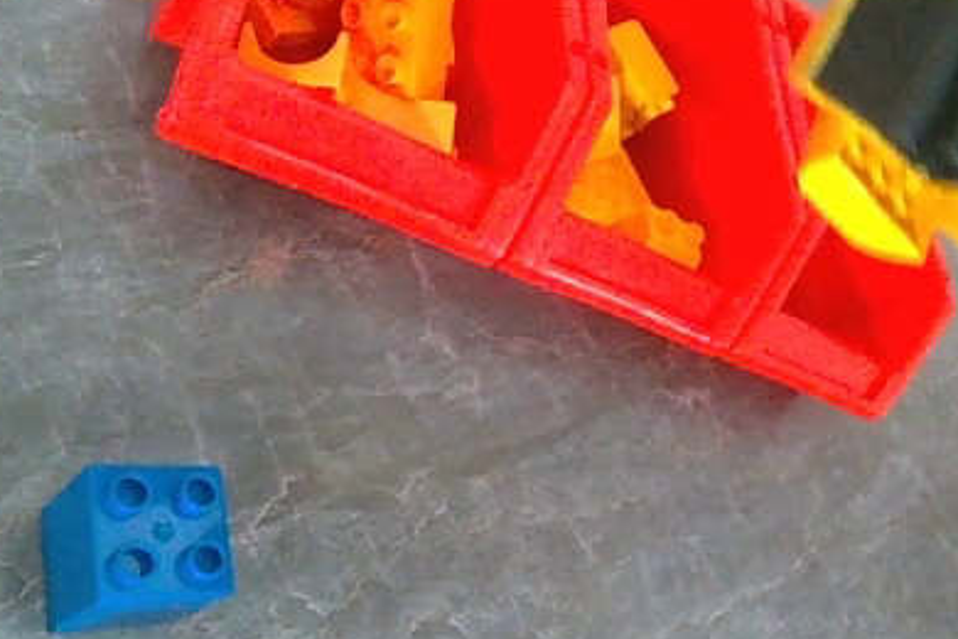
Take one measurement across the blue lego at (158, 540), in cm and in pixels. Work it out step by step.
Physical size: about 4.6 cm
Endpoints: (43, 552), (226, 534)
Size in the image = sqrt((226 - 43)^2 + (552 - 534)^2) = 184 px
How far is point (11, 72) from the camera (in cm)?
27.4
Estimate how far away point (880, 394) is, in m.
0.47
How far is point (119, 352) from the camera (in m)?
0.27
